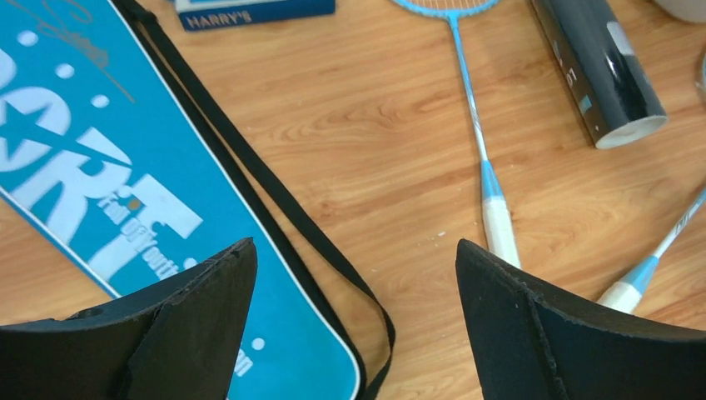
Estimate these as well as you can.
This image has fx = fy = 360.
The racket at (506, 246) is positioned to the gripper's right.
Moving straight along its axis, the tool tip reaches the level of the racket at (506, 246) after 109mm.
